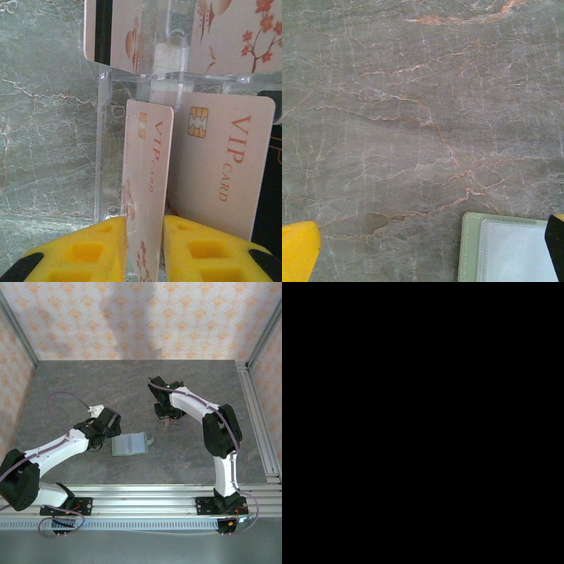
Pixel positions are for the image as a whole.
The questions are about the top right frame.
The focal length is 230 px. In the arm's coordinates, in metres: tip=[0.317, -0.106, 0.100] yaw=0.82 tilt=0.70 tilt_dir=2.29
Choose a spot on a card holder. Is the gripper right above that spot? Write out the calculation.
Card holder: pixel (505, 252)
Going straight down, the gripper lands at: (424, 213)
Gap right in the picture: about 0.058 m
Gap up in the picture: about -0.027 m
Picture right, in the arm's axes = (cos(yaw), sin(yaw)) = (cos(0.82), sin(0.82)) = (0.682, 0.731)
Picture up, in the arm's axes = (-sin(yaw), cos(yaw)) = (-0.731, 0.682)
Move = gap right * picture right + gap up * picture up = 0.058 * (0.682, 0.731) + (-0.027) * (-0.731, 0.682) = (0.059, 0.024) m
New position = tip + move = (0.317, -0.106) + (0.059, 0.024) = (0.376, -0.082) m
Length of the move = sqrt(0.059^2 + 0.024^2) = 0.064 m
Lined up (within 0.02 m)? 0.064 >= 0.02, so no
